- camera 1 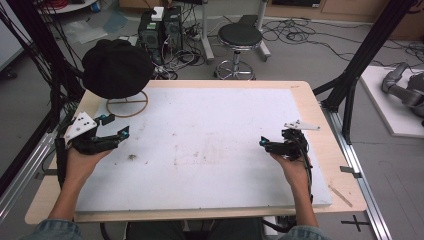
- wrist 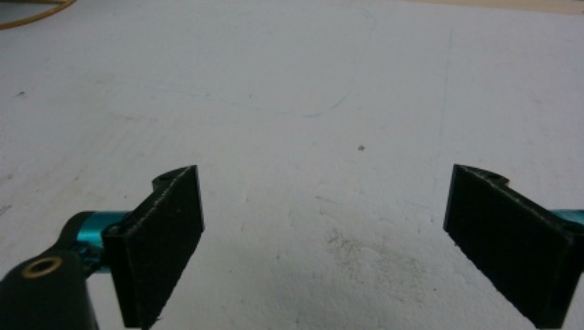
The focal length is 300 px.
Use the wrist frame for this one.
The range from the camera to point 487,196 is 79 mm.
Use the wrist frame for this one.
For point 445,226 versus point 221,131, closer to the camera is point 445,226.
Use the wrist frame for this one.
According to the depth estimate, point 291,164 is 199 mm from the camera.
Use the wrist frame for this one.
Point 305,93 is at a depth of 244 mm.
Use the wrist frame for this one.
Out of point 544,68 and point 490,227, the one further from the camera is point 544,68.
